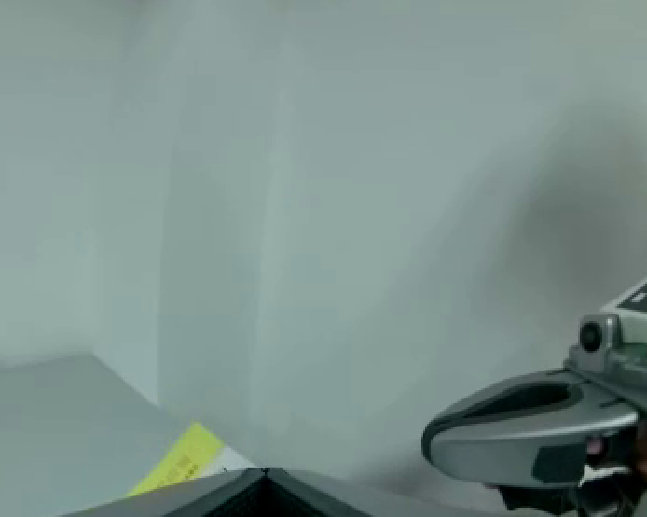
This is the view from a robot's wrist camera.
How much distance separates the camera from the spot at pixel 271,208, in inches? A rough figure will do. 25 in
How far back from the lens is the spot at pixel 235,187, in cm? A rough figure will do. 56 cm
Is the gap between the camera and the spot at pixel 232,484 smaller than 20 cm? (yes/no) yes
